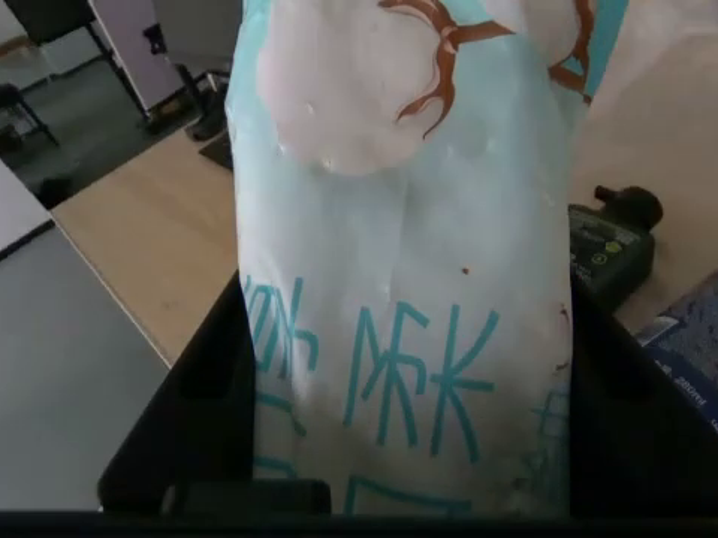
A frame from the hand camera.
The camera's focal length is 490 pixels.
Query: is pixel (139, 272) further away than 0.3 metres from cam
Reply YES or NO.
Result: YES
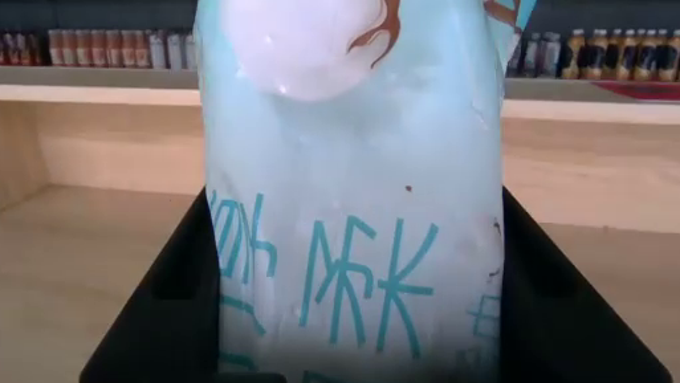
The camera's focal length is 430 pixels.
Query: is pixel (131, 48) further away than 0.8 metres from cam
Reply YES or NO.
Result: YES
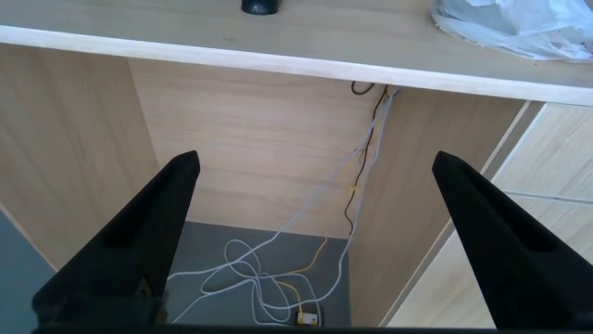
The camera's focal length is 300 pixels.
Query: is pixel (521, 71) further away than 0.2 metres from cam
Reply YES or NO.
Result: YES
